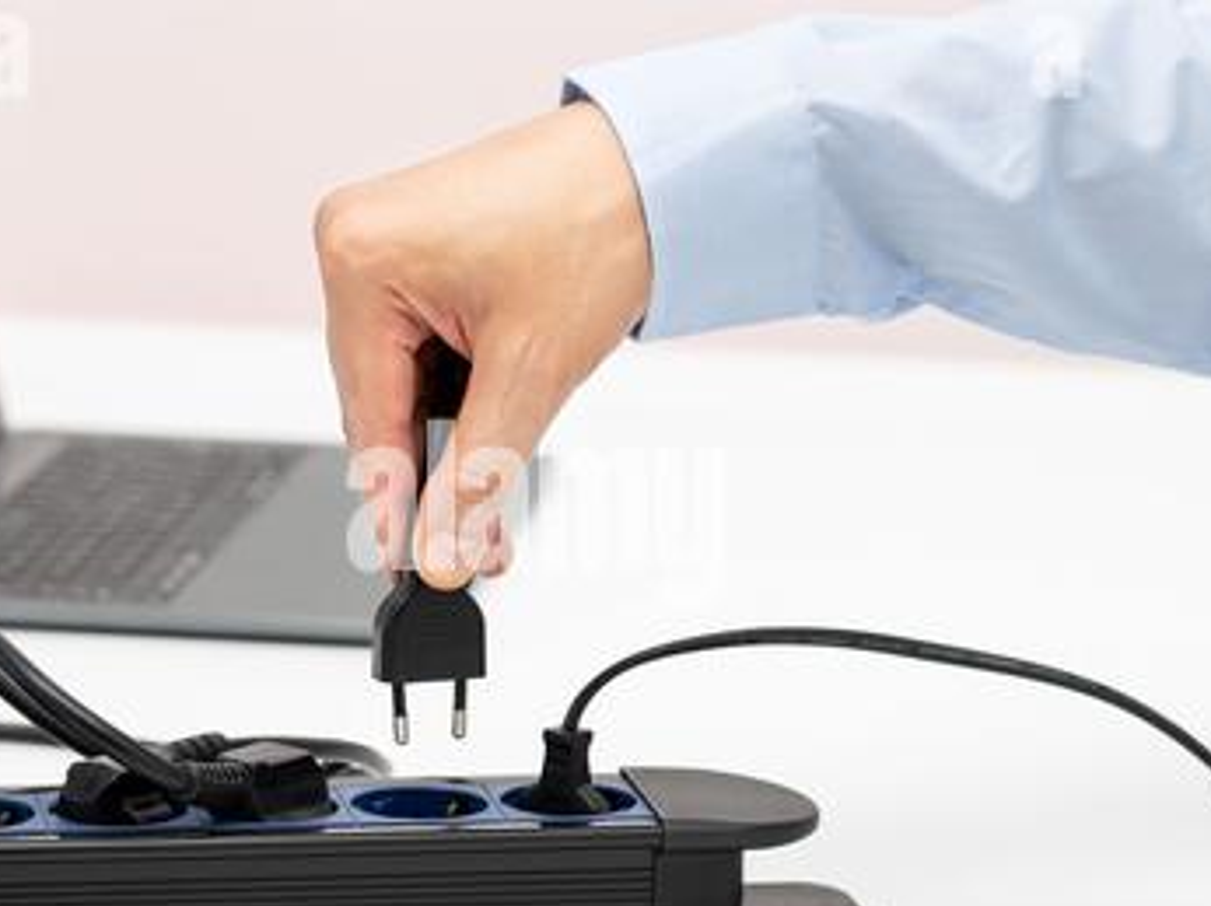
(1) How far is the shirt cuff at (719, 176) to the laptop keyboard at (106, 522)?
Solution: 0.47 meters.
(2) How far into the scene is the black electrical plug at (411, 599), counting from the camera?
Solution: 1.39 meters.
